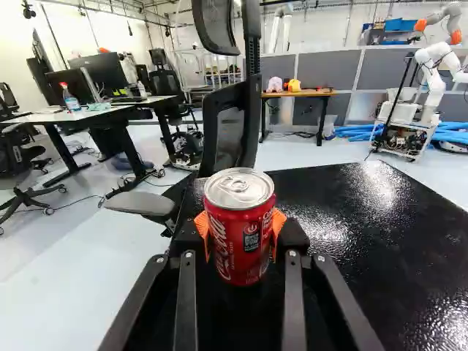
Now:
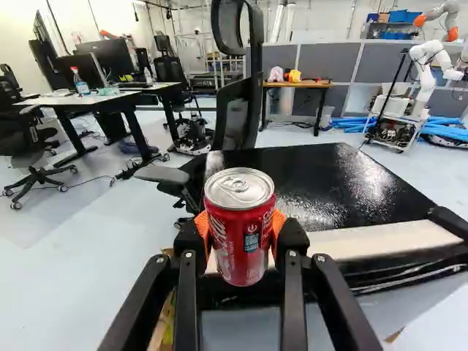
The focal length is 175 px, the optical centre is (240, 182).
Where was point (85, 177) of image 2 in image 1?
[74, 197]
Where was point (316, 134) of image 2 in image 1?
[319, 144]
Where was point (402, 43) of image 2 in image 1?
[404, 48]
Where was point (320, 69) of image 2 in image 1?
[320, 78]
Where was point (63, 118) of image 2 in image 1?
[54, 136]
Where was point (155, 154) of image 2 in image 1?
[149, 170]
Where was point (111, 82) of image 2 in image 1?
[105, 98]
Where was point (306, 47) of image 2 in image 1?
[305, 57]
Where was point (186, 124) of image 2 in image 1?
[182, 138]
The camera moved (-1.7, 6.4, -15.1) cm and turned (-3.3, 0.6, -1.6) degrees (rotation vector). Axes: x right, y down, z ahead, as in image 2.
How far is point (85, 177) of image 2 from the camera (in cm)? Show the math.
Same point in image 1: (74, 197)
Lens distortion: small
Corrected for the turn = (74, 197) rotated by (3.3, -0.6, 1.6) degrees = (71, 182)
Disparity in x = 71 - 85 = -14 px
Pixels from centre = 71 - 240 = -169 px
Depth = (focal length × move right - pixels from centre × move ahead) / disparity = (175 × (-1.7) - (-169) × (-15.1)) / (-14) = (-297.5 - 2551.9) / (-14) = -2849.4 / (-14) = 203.5 cm
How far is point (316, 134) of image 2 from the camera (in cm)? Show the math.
Same point in image 1: (319, 144)
Lens distortion: small
Corrected for the turn = (319, 144) rotated by (3.3, -0.6, 1.6) degrees = (319, 136)
Disparity in x = 319 - 316 = 3 px, too small to triangulate
Depth by eye ≈ 277.9 cm
